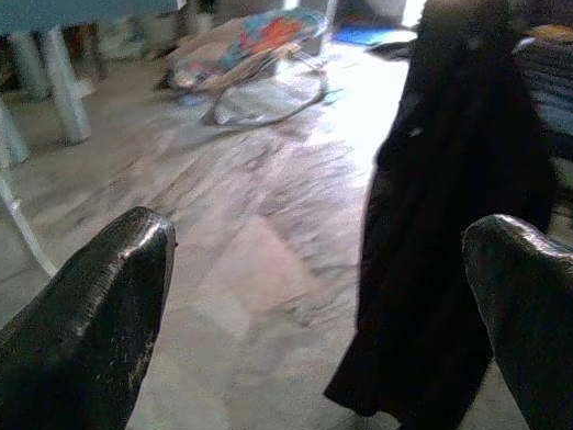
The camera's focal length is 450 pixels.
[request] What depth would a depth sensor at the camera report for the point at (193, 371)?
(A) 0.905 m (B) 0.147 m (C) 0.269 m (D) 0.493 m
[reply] (A)
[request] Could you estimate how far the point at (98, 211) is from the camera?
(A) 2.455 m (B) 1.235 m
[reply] (B)
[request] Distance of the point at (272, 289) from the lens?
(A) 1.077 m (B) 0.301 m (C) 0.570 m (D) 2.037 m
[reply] (A)
